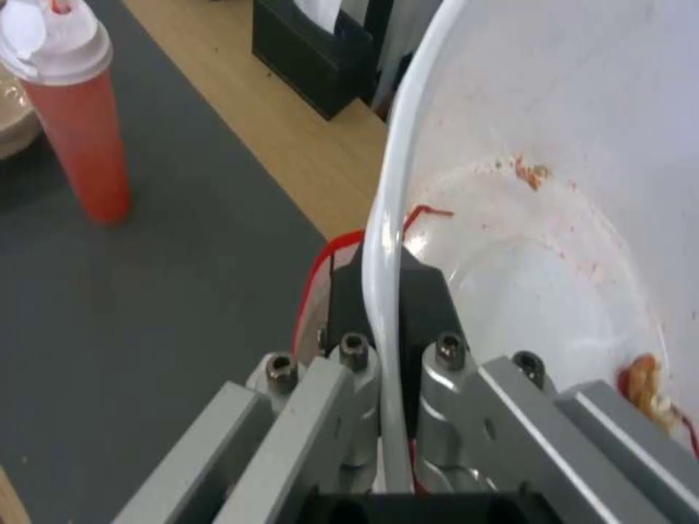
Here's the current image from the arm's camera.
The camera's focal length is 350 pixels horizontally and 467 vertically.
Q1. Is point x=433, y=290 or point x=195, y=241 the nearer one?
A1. point x=433, y=290

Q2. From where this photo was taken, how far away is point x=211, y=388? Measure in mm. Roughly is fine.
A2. 412 mm

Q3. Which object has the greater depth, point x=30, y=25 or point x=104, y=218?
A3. point x=104, y=218

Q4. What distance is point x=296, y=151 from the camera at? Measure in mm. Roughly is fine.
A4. 626 mm

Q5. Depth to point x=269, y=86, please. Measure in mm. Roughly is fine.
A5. 681 mm

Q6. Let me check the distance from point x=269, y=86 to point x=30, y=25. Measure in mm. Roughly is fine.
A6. 412 mm

